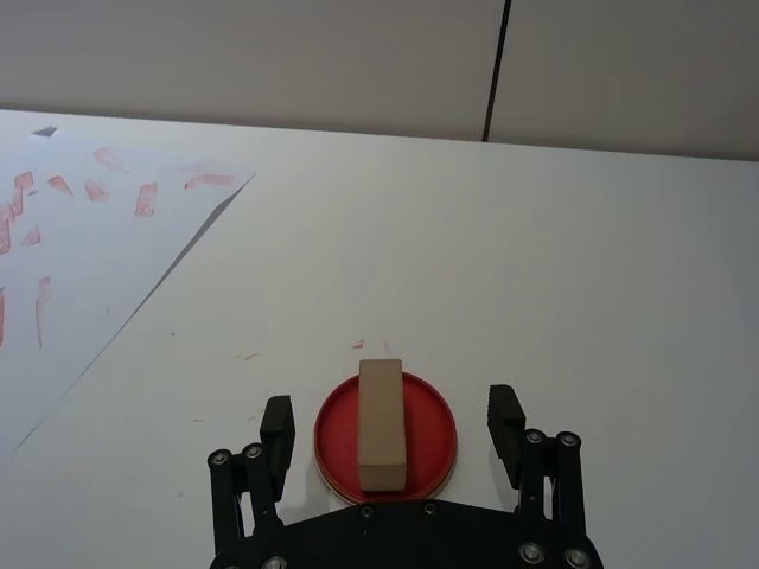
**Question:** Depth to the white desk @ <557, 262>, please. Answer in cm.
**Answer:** It's about 29.1 cm away.

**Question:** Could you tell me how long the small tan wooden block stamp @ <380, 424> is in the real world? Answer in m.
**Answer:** Roughly 0.053 m.

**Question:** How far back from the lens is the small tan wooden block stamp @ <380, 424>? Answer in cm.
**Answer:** Around 18.2 cm.

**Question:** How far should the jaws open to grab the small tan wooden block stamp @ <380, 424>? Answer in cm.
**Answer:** 1.8 cm or so.

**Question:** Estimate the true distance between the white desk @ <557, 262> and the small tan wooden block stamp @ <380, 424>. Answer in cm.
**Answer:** 17.0 cm

